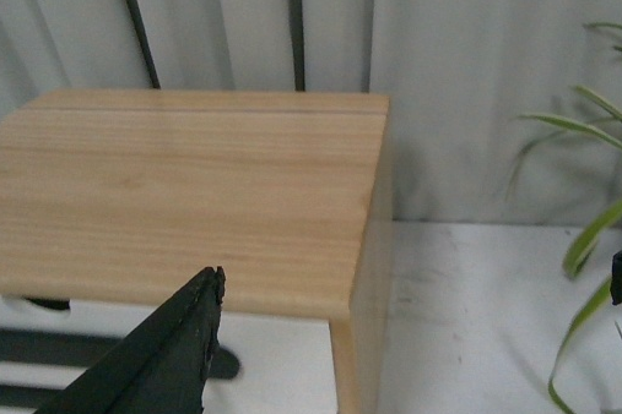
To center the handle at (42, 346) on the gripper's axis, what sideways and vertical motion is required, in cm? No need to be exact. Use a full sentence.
The sideways and vertical offset from the gripper's axis to the handle at (42, 346) is 19 cm left and 16 cm down.
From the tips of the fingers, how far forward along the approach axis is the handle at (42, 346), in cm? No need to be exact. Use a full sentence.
Counting only the direction the gripper points, the handle at (42, 346) is ahead of the jaw tips by 11 cm.
